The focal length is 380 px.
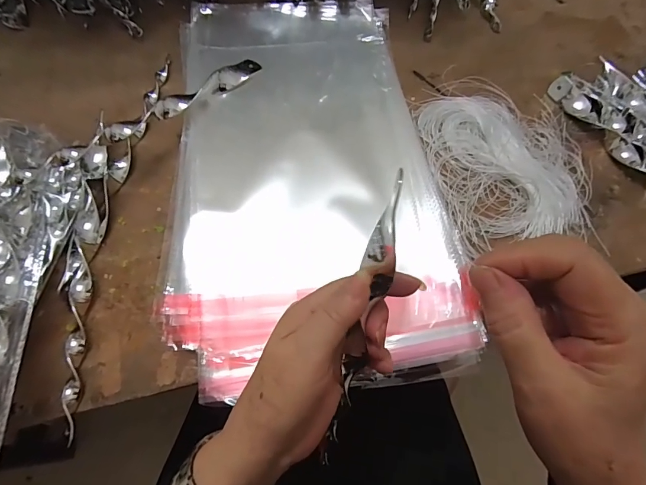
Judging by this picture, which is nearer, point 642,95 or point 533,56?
point 642,95

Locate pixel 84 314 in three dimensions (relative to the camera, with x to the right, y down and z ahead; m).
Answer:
(-0.196, 0.058, 0.318)

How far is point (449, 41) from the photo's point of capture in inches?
18.96

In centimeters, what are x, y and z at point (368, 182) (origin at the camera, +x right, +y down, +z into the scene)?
(4.5, -5.9, 36.9)

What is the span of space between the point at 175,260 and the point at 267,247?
7.8 cm

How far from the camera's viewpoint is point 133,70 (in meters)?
0.452

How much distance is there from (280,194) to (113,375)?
0.662ft

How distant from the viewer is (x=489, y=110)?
42.1 cm

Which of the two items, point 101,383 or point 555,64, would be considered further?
point 555,64

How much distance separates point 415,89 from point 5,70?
47.1 cm

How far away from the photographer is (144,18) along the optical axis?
0.478 m

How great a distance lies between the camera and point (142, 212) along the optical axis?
0.365 metres

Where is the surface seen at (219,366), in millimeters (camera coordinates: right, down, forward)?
(-80, 96, 299)

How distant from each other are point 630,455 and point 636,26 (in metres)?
0.600

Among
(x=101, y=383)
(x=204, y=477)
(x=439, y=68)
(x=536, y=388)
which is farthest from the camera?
(x=439, y=68)

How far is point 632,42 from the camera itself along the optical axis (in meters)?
0.493

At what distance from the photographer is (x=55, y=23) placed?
0.473 metres

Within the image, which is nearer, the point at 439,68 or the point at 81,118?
the point at 81,118

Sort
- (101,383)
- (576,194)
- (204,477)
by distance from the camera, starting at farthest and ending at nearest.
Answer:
(576,194)
(101,383)
(204,477)

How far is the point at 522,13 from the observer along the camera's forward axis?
512 millimetres

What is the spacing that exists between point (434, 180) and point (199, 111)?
0.858 feet

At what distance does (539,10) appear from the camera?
0.514m

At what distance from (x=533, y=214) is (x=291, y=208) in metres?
0.234
